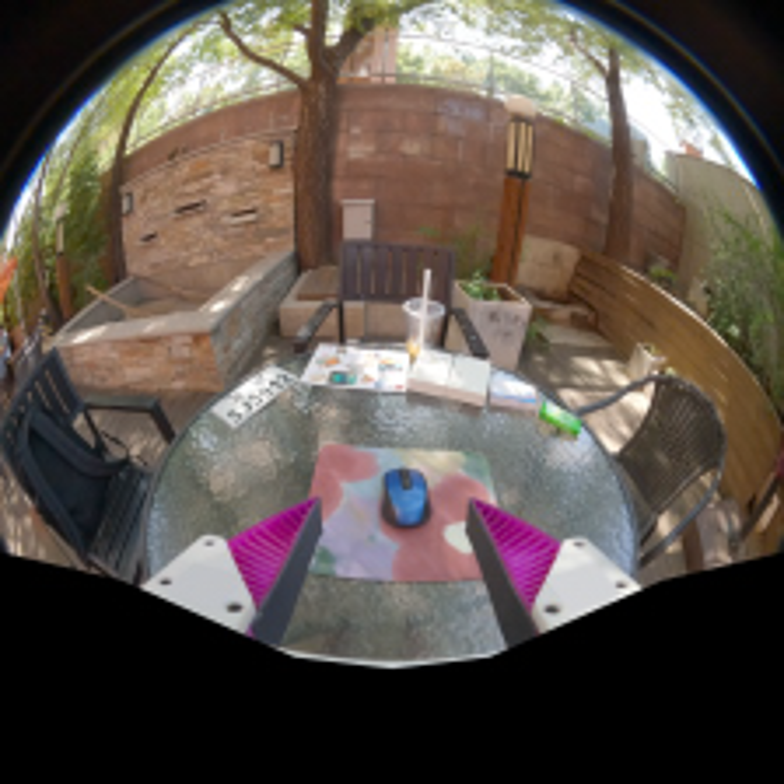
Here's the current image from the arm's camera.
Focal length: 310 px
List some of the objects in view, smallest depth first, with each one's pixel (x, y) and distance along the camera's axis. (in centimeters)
1. floral mouse pad: [355, 540], 34.1 cm
2. blue computer mouse: [407, 502], 35.4 cm
3. green small packet: [551, 414], 51.9 cm
4. white number sign: [250, 397], 53.7 cm
5. white book: [449, 376], 58.4 cm
6. colorful paper sheet: [334, 365], 63.6 cm
7. clear plastic cup: [411, 309], 65.4 cm
8. dark wooden chair: [369, 271], 122.2 cm
9. stone planter: [502, 323], 175.7 cm
10. wooden lamp post: [509, 215], 184.5 cm
11. stone planter: [642, 362], 189.5 cm

